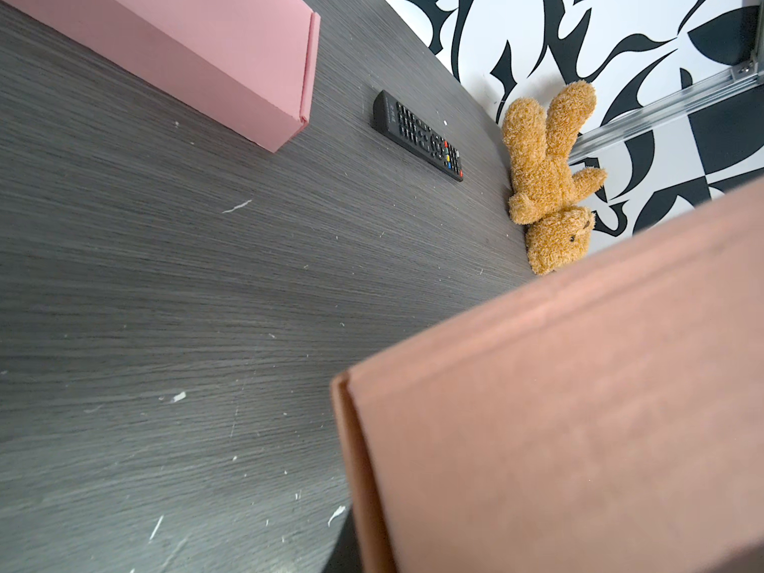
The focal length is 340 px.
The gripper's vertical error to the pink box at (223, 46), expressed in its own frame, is 11 cm up.
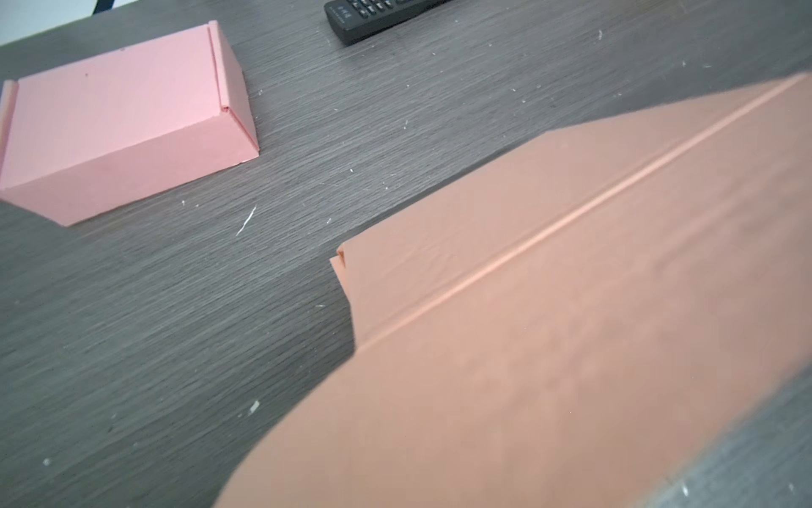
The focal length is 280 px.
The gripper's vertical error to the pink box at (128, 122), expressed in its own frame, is 7 cm up.
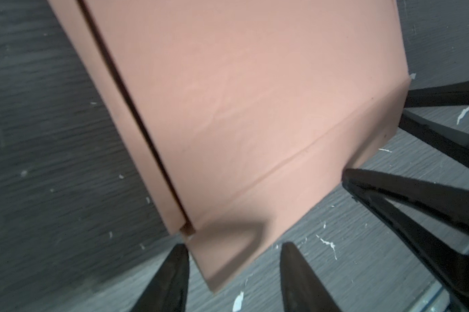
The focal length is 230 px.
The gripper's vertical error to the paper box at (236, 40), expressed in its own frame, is 8 cm up.
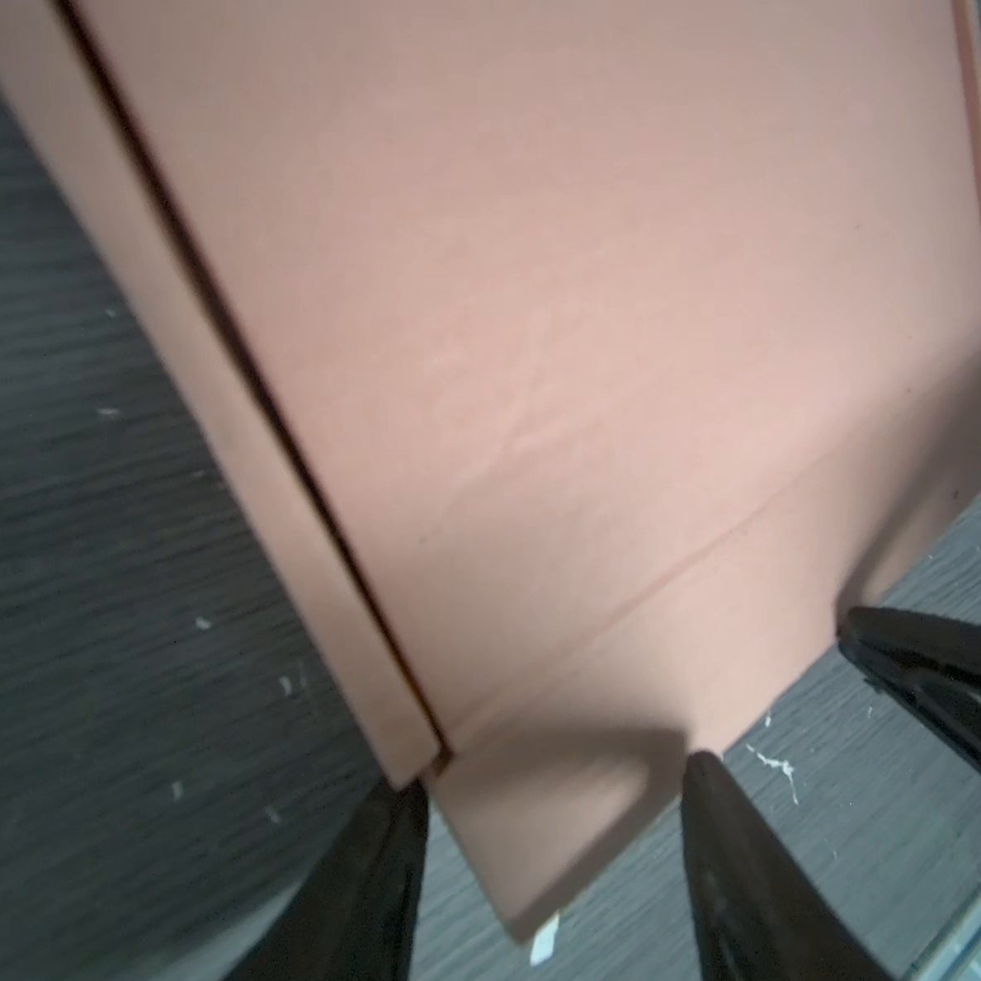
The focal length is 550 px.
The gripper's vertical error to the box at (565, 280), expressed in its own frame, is 8 cm up.
